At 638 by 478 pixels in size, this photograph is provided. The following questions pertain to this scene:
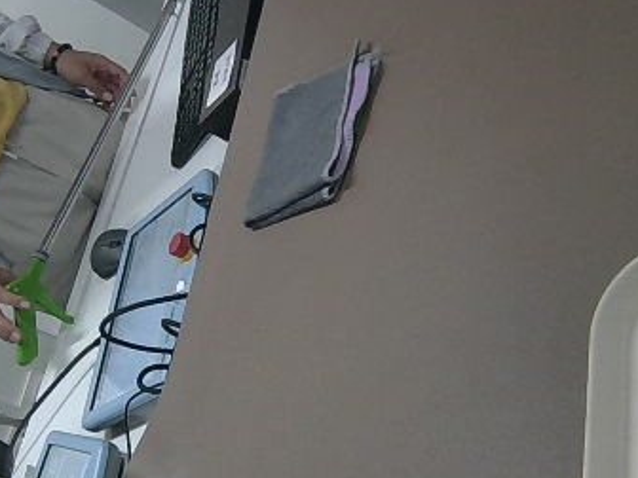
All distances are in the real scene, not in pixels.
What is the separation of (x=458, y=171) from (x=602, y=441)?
0.214 m

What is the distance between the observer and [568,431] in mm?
379

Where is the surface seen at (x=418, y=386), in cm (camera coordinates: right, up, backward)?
(5.2, -7.7, -46.8)

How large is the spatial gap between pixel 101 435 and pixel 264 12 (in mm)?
532

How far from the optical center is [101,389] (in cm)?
103.9

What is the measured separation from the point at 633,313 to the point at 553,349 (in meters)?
0.044

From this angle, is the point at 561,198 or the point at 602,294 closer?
the point at 602,294

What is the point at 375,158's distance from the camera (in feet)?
2.006

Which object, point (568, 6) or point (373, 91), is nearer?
point (568, 6)

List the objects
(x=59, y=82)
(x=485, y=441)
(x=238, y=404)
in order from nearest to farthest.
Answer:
(x=485, y=441), (x=238, y=404), (x=59, y=82)

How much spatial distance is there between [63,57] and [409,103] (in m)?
1.120

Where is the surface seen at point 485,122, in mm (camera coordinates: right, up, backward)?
(95, 67, -528)

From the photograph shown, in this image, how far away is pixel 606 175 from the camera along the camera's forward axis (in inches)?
16.93

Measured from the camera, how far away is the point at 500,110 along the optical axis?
521 mm

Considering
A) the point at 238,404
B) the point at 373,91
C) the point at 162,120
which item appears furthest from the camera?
the point at 162,120

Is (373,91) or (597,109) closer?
(597,109)

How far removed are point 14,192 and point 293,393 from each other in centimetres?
104.6

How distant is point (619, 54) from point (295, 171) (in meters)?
0.271

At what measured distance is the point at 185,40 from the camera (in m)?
1.448

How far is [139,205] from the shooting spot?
4.382ft

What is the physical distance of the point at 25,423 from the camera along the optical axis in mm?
1336

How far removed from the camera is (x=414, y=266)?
51.9 centimetres

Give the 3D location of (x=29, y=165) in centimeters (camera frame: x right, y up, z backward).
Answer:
(-49.6, 12.7, -148.4)
